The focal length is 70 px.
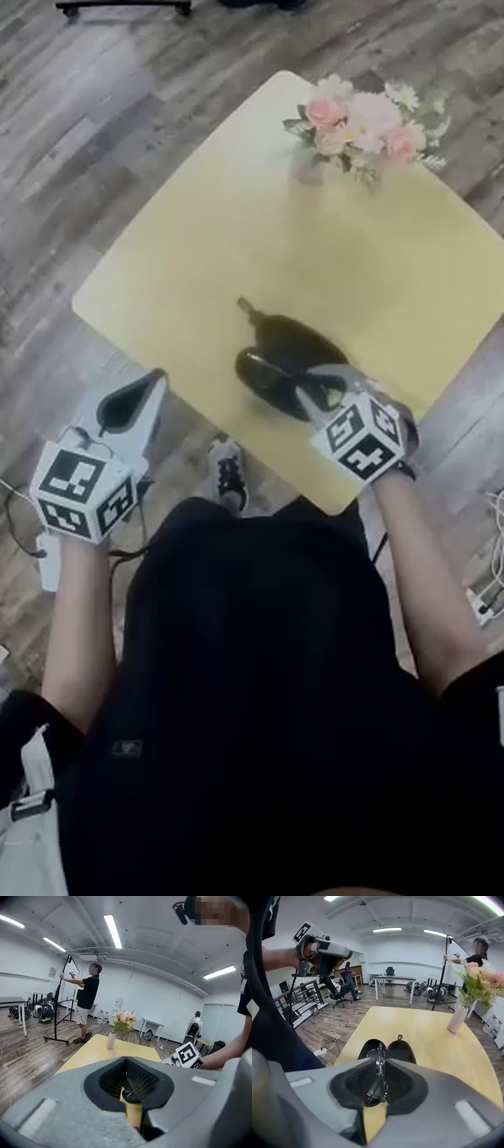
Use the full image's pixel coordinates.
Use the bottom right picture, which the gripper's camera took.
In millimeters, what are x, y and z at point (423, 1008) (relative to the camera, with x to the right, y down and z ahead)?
(1379, -413, 2016)

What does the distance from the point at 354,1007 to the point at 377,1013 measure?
6.529 ft

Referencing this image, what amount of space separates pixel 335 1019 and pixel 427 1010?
196.5cm

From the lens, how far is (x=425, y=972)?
139.93 inches

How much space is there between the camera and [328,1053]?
1.030m

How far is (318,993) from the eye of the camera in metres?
2.227

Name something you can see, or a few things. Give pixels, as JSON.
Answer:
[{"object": "glasses case", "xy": [400, 1049]}]

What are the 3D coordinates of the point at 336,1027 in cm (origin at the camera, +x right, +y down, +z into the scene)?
(-92.5, 11.5, 153.9)

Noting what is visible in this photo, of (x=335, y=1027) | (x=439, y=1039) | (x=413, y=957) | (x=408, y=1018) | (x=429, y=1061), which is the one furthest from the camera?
(x=413, y=957)

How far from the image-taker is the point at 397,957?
3.549 m

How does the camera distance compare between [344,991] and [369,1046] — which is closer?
[369,1046]

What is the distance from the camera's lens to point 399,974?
4.169 metres

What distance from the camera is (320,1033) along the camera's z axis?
1402 millimetres

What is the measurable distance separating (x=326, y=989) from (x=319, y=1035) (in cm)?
528.5

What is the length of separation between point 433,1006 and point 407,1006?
0.889 metres

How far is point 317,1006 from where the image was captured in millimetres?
2000

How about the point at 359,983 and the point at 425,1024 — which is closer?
the point at 425,1024

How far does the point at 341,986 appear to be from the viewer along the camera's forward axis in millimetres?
2037
